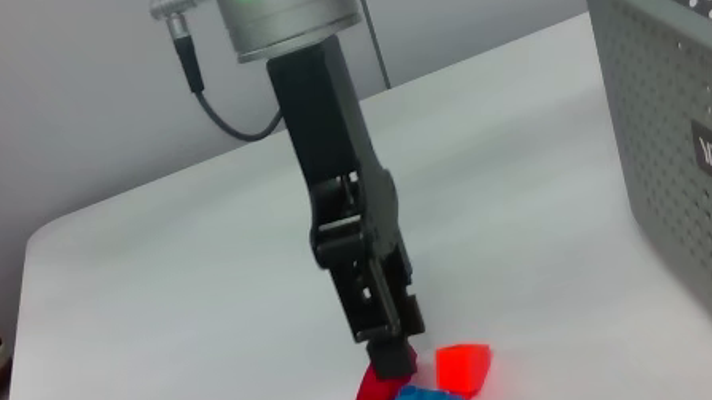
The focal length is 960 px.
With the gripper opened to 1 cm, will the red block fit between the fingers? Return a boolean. False
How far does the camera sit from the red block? The red block appears at a camera distance of 45.0 cm.
